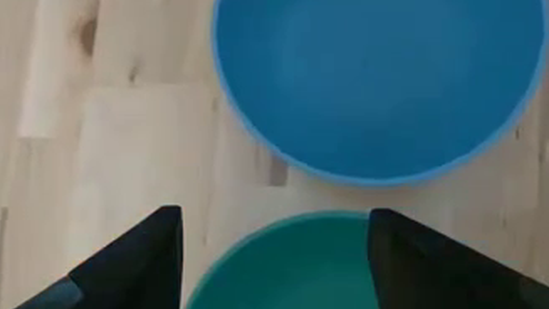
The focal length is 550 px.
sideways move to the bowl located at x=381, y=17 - 7.4 cm to the right
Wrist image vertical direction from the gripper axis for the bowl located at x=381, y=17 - up
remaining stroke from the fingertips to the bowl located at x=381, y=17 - 21.5 cm
